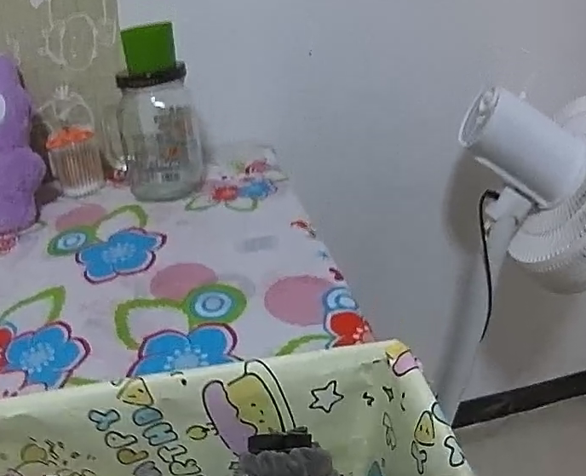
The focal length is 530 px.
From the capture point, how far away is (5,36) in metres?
0.547

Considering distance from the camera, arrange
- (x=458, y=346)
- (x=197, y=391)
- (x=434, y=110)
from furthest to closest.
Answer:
(x=458, y=346) → (x=434, y=110) → (x=197, y=391)

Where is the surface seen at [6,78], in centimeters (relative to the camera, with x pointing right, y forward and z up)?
(-32.5, 53.4, 20.4)

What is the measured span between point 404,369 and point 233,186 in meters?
0.413

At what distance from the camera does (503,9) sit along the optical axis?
0.673 metres

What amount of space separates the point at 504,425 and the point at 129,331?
109.5cm

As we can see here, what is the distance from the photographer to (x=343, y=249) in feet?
2.641

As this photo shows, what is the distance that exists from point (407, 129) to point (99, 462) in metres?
0.650

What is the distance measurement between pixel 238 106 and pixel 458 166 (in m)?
0.345

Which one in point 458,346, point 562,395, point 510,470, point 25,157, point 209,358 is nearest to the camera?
point 209,358

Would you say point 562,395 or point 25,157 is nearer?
point 25,157

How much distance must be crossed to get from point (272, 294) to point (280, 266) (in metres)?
0.038

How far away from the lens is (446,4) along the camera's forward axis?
25.85 inches

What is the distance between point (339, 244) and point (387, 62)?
28.4 centimetres

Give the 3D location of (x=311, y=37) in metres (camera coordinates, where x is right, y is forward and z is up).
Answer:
(0.027, 0.645, 0.262)

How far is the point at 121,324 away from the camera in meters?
0.370

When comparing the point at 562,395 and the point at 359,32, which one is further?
the point at 562,395

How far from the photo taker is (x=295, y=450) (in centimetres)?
17.4

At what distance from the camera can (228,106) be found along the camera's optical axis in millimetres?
664

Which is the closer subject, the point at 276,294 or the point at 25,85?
the point at 276,294

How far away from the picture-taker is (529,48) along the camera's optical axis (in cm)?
70.7

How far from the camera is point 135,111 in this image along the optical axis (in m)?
0.504

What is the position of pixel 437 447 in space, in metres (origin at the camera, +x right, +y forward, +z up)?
(0.048, 0.156, -0.066)
